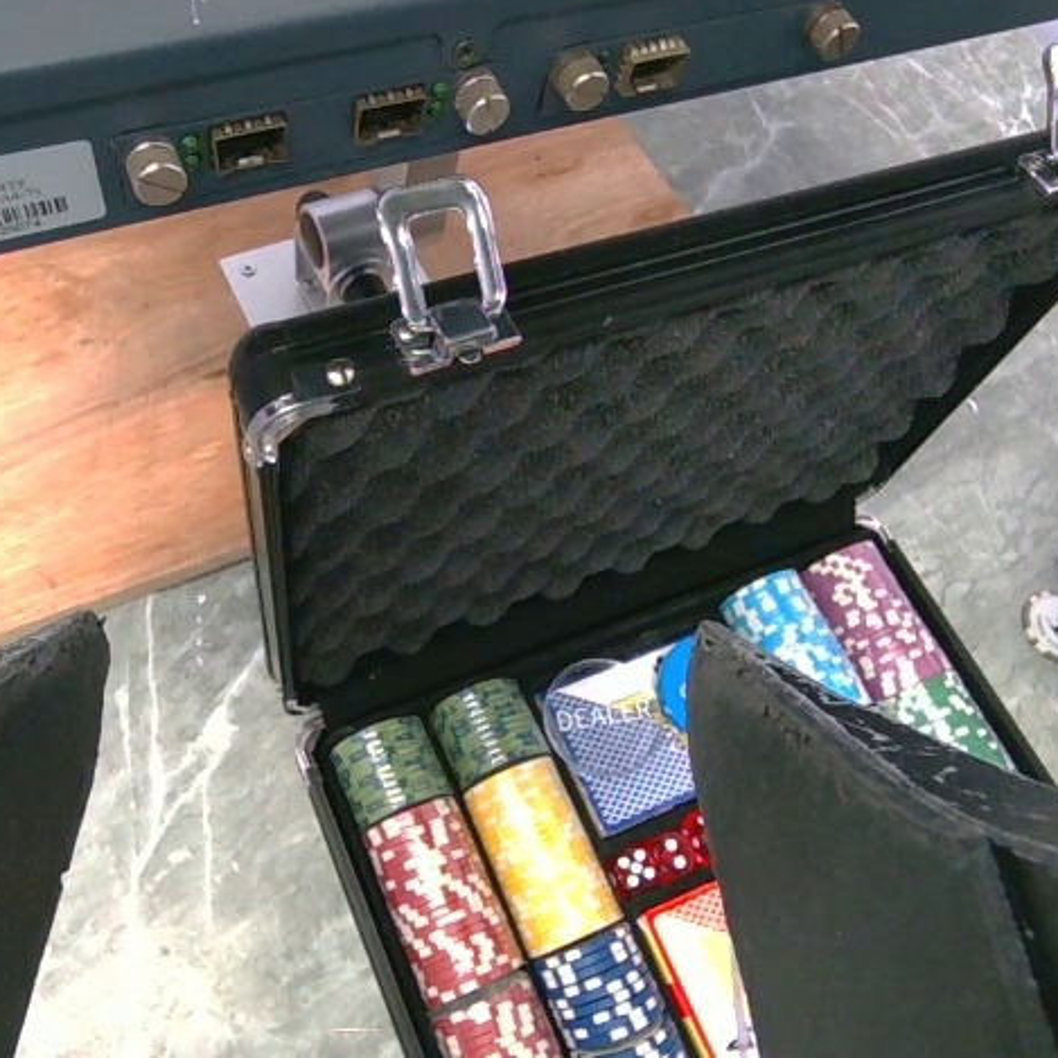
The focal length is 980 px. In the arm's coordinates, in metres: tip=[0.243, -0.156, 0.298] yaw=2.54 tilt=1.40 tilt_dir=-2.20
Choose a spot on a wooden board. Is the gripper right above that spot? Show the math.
Wooden board: at (62, 341)
Where the gripper would land: (326, 905)
Error right in the picture ≈ -0.151 m
Error up in the picture ≈ 0.263 m
Picture right, in the arm's axes = (cos(yaw), sin(yaw)) = (cos(2.54), sin(2.54)) = (-0.824, 0.566)
Picture up, in the arm's axes = (-sin(yaw), cos(yaw)) = (-0.566, -0.824)
Move = error right × picture right + error up × picture up = -0.151 × (-0.824, 0.566) + 0.263 × (-0.566, -0.824) = (-0.024, -0.302) m
New position = tip + move = (0.243, -0.156) + (-0.024, -0.302) = (0.219, -0.458) m
Length of the move = √((-0.024)² + (-0.302)²) = 0.303 m
Lined up (within 0.02 m)? 0.303 ≥ 0.02, so no
